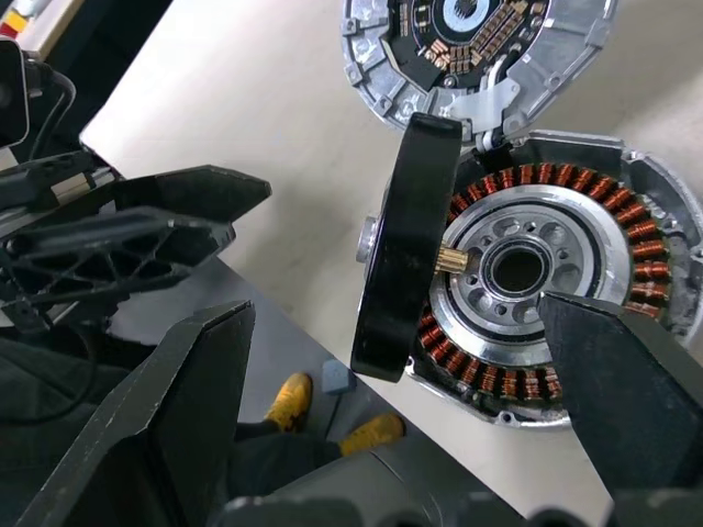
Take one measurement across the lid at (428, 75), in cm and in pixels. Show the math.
Actual size ≈ 7.8 cm
Endpoints: (347, 75), (577, 75)
Size in pixels = 577 - 347 = 230 px
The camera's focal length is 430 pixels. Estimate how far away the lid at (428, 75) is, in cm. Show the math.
Depth = focal length · actual size / size in pixels = 430 · 7.8 / 230 = 14.6 cm
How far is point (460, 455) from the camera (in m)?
0.149
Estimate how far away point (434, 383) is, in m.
0.133
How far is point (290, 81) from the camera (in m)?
0.290
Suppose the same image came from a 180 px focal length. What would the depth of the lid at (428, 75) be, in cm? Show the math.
Depth = focal length · actual size / size in pixels = 180 · 7.8 / 230 = 6.1 cm
